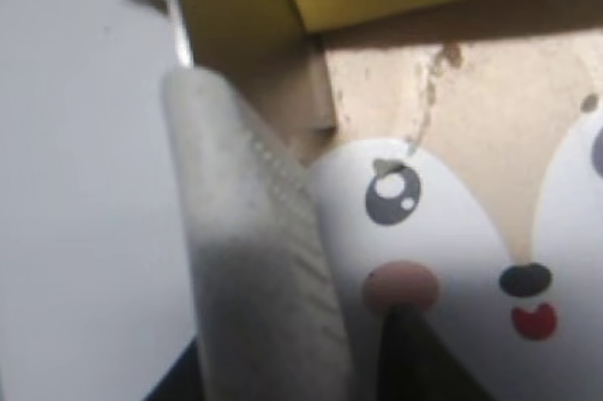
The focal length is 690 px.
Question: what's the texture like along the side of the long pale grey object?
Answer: it has small raised bumps and ridges running along it.

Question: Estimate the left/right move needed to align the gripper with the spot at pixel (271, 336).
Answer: left by 0.006 m

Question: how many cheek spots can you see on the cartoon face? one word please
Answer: one

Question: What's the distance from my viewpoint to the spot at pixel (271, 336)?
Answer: approximately 0.082 m

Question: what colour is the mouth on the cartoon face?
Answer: the cartoon mouth is red.

